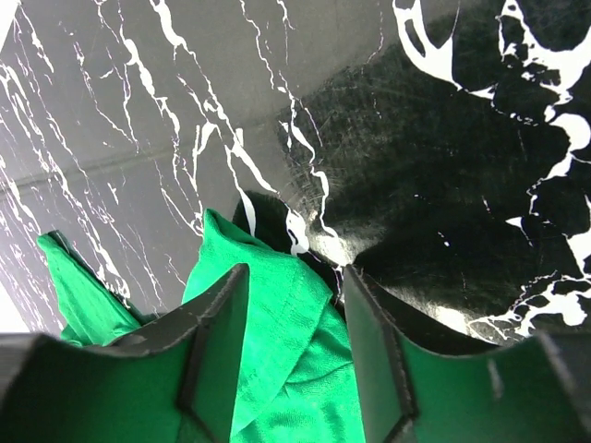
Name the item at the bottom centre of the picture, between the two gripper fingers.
a green cloth
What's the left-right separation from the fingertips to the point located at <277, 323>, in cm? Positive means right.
-0.9
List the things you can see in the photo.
green cloth, black-and-white marbled surface, dark gripper fingers
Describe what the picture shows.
A gripper with two dark fingers is positioned over a crumpled green cloth on a black surface with white marble-like veins.
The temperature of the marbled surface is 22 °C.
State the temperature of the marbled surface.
22 °C
